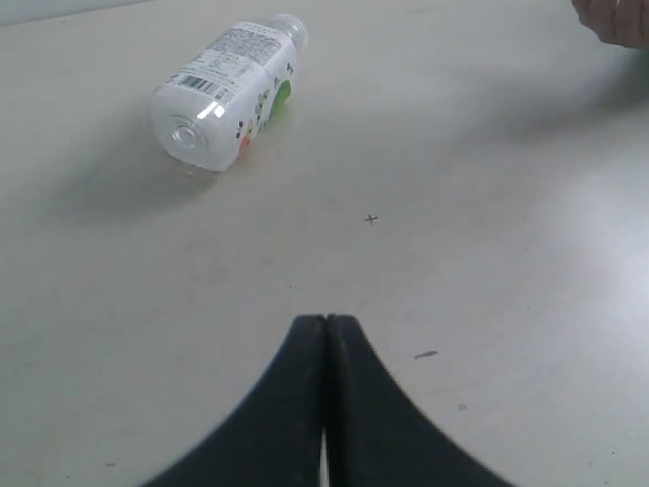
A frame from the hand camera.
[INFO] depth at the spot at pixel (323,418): 10.3 centimeters
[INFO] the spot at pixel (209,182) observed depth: 38.7 centimeters
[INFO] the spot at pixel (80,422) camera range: 26.6 centimeters
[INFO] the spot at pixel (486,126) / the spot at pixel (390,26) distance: 19.0 centimeters
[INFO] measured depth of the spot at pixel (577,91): 51.1 centimeters
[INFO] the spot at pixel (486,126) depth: 46.0 centimeters
